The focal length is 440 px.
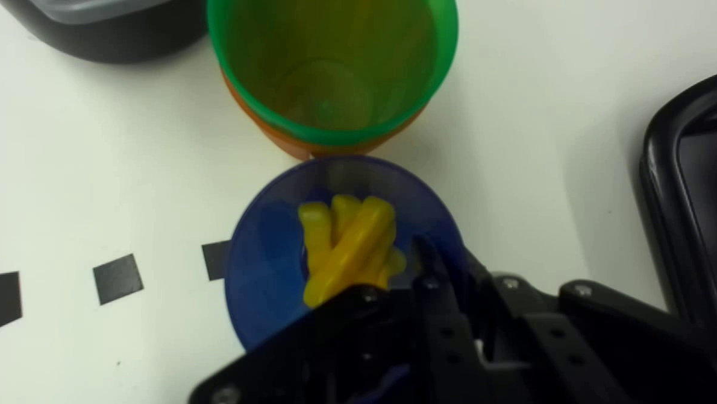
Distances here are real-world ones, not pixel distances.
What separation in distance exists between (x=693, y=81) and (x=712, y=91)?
0.151 feet

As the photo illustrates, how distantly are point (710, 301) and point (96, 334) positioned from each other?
0.280 metres

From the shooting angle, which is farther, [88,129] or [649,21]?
[649,21]

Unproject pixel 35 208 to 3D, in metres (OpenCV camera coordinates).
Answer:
(-0.152, 0.003, 0.208)

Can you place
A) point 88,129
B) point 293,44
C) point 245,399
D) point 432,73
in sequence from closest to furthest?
point 245,399
point 432,73
point 293,44
point 88,129

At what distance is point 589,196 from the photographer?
9.24 inches

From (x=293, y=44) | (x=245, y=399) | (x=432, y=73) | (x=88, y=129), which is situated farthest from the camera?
(x=88, y=129)

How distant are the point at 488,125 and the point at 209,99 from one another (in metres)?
0.145

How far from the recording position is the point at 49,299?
7.95 inches

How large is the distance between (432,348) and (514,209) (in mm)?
154

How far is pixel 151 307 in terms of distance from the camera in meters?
0.205

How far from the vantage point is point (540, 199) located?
232 mm

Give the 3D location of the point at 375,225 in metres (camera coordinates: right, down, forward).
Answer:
(0.006, 0.009, 0.159)

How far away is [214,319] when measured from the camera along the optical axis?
20.7cm

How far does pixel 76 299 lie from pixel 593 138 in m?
0.271

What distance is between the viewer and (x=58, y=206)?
209mm

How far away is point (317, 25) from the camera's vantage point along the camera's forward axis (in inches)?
7.36

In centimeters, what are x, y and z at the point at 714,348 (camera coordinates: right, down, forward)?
(7.8, 3.2, 9.7)

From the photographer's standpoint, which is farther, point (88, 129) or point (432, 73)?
point (88, 129)

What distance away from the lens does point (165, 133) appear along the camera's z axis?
0.219 meters

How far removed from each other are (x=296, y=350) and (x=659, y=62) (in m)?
0.265

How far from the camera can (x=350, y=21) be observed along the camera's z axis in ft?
0.602

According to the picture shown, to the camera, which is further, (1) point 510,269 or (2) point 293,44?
(1) point 510,269
